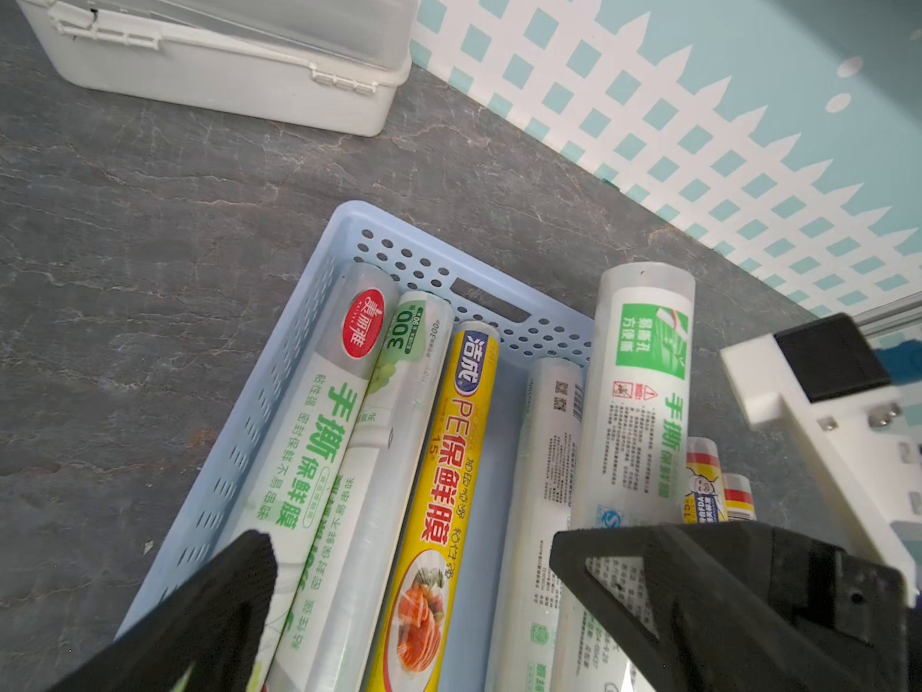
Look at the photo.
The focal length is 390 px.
Q: Right or left: which way to slide the gripper toward the white-and-green roll near [637, 389]? Reply in plain English.
A: My answer: right.
Q: Ignoring left-right and up-down, how far ahead of the fingers along the gripper's pointing direction is the white-and-green roll near [637, 389]? Reply in plain English.
A: 3.4 inches forward.
